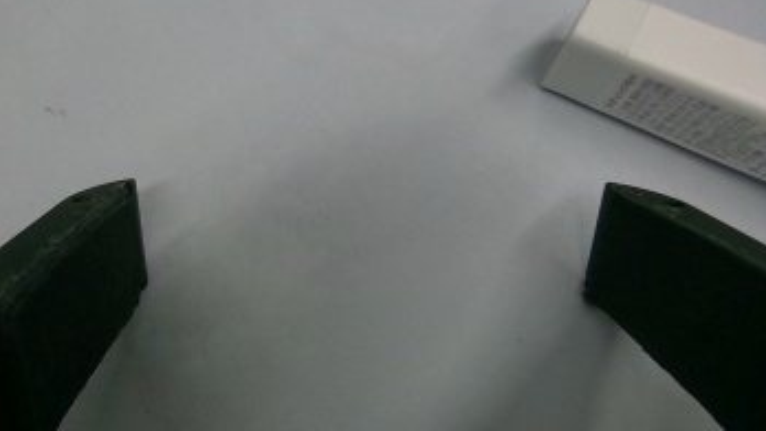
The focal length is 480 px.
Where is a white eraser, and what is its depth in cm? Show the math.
Location: (692, 82)
Endpoints: (665, 137), (711, 27)
Size in pixels = sqrt((711 - 665)^2 + (137 - 27)^2) = 119 px
Actual size ≈ 2.4 cm
Distance = focal length * actual size / size in pixels = 480 * 2.4 / 119 = 9.7 cm
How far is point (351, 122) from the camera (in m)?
0.116
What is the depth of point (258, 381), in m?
0.092
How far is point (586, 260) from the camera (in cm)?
10.1
